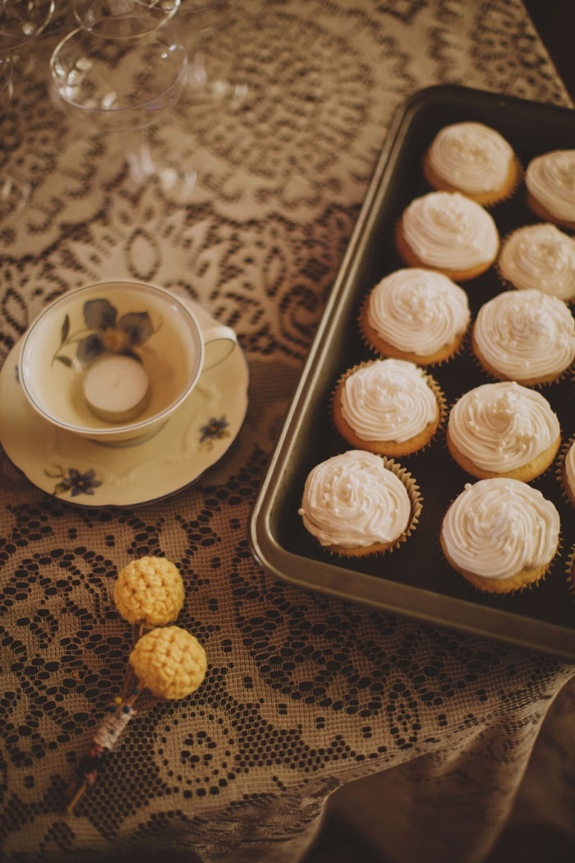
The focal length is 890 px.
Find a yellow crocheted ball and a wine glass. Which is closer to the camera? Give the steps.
Yellow crocheted ball: at (169, 662), depth ≈ 41.1 cm
Wine glass: at (126, 94), depth ≈ 59.2 cm
Comparison: 41.1 < 59.2
Closer to the camera: yellow crocheted ball
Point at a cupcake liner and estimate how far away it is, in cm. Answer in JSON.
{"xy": [366, 445], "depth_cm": 50.1}
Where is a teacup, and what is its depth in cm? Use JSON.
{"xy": [117, 358], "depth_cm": 51.2}
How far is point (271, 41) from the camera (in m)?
0.677
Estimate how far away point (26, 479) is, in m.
0.496
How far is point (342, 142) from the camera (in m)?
0.631
